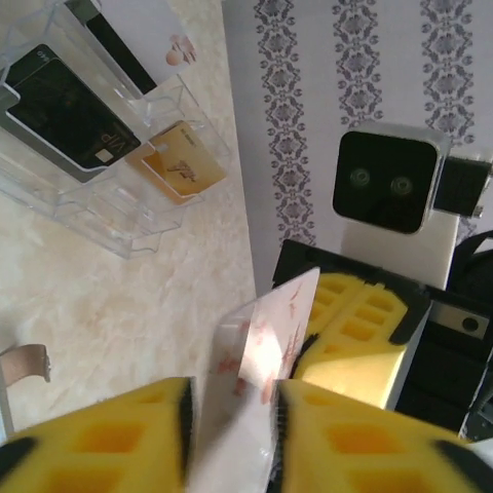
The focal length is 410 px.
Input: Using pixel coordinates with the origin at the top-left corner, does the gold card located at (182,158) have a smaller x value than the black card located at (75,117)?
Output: No
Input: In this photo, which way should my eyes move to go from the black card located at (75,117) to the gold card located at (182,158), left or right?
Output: Right
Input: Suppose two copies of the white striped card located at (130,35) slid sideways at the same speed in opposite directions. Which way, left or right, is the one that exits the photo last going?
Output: Right
